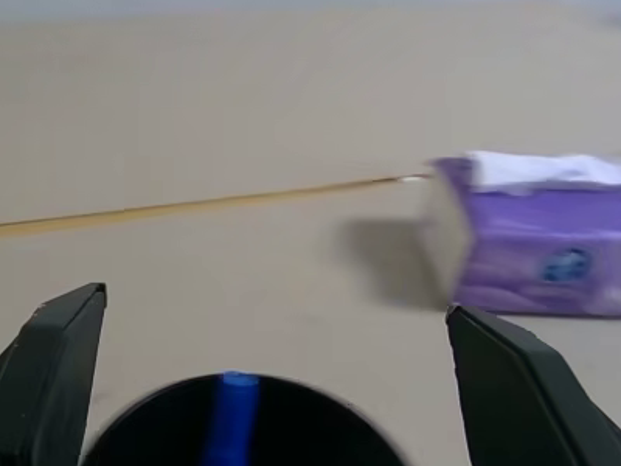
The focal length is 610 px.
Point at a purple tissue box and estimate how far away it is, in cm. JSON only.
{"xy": [584, 253], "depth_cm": 35.0}
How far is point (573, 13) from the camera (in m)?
1.016
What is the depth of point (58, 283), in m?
0.396
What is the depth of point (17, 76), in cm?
68.9
